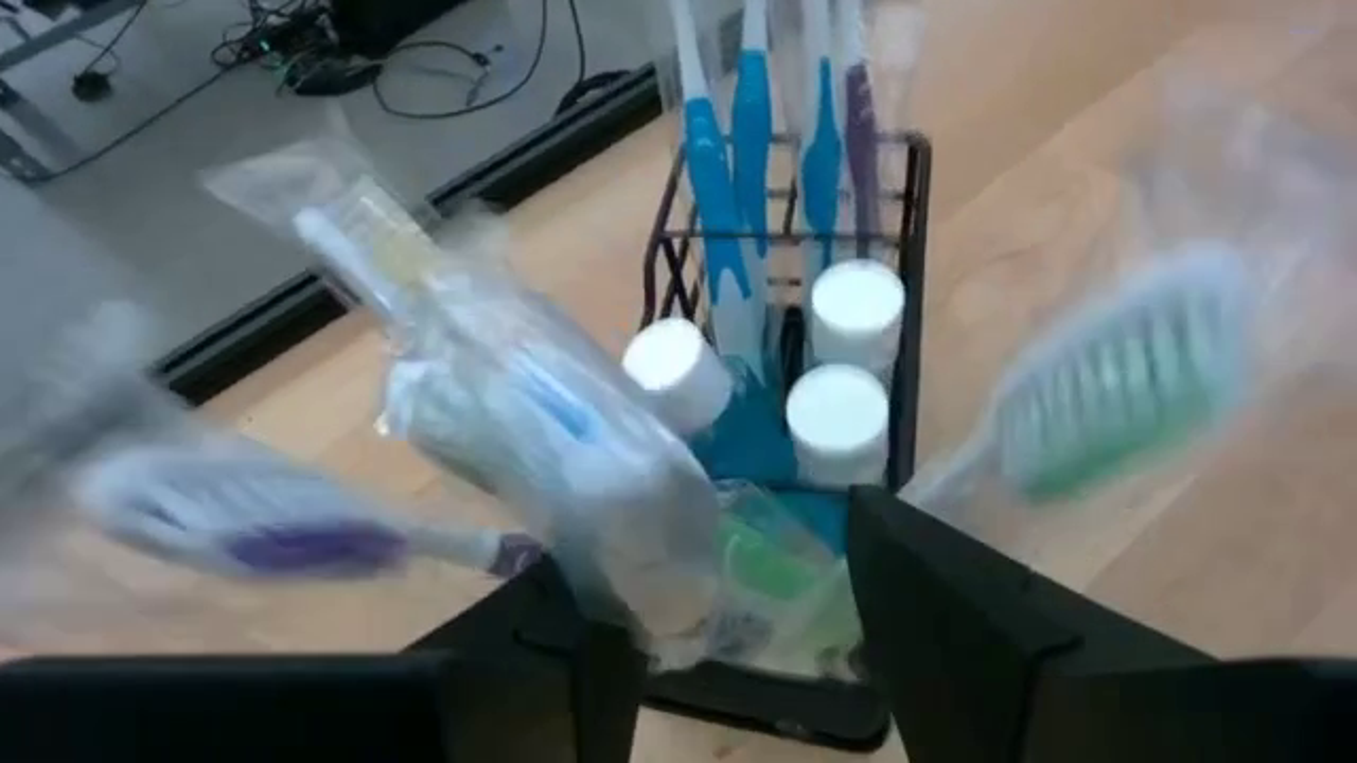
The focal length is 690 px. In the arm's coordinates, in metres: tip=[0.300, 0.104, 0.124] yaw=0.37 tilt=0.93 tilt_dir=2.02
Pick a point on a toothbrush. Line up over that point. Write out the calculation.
Toothbrush: pixel (736, 321)
Spot straight below the gripper: (751, 557)
Error right in the picture ≈ 0.000 m
Error up in the picture ≈ 0.083 m
Picture right, in the arm's axes = (cos(yaw), sin(yaw)) = (cos(0.37), sin(0.37)) = (0.932, 0.362)
Picture up, in the arm's axes = (-sin(yaw), cos(yaw)) = (-0.362, 0.932)
Move = error right × picture right + error up × picture up = 0.000 × (0.932, 0.362) + 0.083 × (-0.362, 0.932) = (-0.030, 0.077) m
New position = tip + move = (0.300, 0.104) + (-0.030, 0.077) = (0.270, 0.181) m
Length of the move = √((-0.030)² + 0.077²) = 0.083 m
Lined up already (within 0.02 m)? 0.083 ≥ 0.02, so no
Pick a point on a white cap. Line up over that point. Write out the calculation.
White cap: pixel (671, 363)
Spot straight below the gripper: (751, 557)
Error right in the picture ≈ -0.016 m
Error up in the picture ≈ 0.052 m
Picture right, in the arm's axes = (cos(yaw), sin(yaw)) = (cos(0.37), sin(0.37)) = (0.932, 0.362)
Picture up, in the arm's axes = (-sin(yaw), cos(yaw)) = (-0.362, 0.932)
Move = error right × picture right + error up × picture up = -0.016 × (0.932, 0.362) + 0.052 × (-0.362, 0.932) = (-0.034, 0.043) m
New position = tip + move = (0.300, 0.104) + (-0.034, 0.043) = (0.266, 0.147) m
Length of the move = √((-0.034)² + 0.043²) = 0.055 m
Lined up already (within 0.02 m)? 0.055 ≥ 0.02, so no
